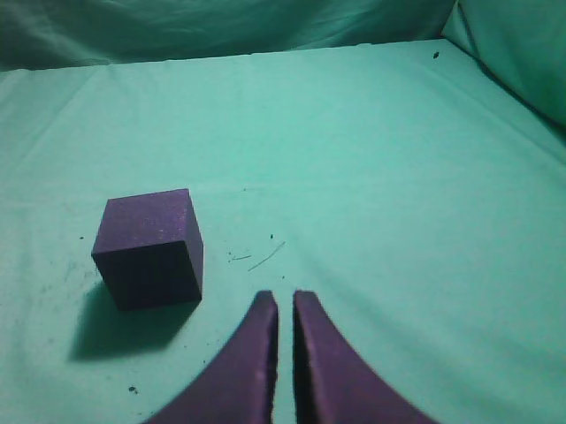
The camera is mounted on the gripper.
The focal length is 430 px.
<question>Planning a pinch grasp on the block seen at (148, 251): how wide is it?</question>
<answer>74 mm</answer>
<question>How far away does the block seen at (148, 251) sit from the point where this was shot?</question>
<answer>262 mm</answer>
